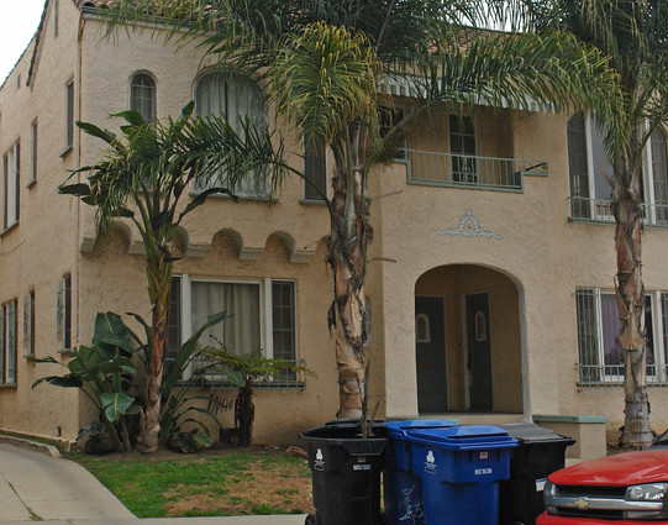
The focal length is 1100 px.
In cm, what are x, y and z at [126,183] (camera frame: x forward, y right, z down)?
(1411, -268, -102)

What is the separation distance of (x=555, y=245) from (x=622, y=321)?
7.76ft

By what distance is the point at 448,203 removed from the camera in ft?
59.0

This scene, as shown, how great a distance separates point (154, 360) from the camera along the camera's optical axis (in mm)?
14677

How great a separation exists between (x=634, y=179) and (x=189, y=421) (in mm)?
7960

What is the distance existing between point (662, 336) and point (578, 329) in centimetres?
196

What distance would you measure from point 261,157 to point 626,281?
6.45m

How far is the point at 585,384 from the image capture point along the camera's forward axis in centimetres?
1913

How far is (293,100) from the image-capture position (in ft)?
41.4

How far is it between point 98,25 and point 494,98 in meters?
5.95

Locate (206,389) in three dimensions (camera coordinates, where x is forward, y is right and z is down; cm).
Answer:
(1617, -187, 186)

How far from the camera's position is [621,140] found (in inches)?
624

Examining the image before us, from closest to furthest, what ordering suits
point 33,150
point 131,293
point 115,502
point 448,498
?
point 448,498 < point 115,502 < point 131,293 < point 33,150

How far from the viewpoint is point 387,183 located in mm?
17528

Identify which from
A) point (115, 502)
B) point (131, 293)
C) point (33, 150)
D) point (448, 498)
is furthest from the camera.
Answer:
point (33, 150)

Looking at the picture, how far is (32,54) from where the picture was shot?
65.8ft

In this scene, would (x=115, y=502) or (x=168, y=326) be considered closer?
(x=115, y=502)

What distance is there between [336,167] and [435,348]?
20.4ft

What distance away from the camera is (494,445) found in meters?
9.33

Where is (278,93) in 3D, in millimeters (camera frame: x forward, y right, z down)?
(13722, -700, -2132)

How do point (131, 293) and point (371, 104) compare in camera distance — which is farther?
point (131, 293)

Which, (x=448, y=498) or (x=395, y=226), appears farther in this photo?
(x=395, y=226)

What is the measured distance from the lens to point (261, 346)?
55.7 ft
